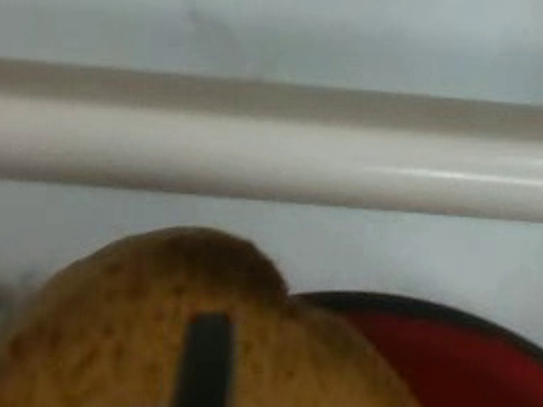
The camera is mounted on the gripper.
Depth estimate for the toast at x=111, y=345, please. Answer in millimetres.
~236 mm
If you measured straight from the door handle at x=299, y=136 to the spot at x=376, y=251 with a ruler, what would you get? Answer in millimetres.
~122 mm
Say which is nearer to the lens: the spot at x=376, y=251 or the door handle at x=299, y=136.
the door handle at x=299, y=136
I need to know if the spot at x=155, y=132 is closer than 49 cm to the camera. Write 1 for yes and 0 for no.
1
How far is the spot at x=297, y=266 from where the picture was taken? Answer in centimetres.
~33.7 cm
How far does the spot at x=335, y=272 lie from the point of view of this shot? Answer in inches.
~13.3 in
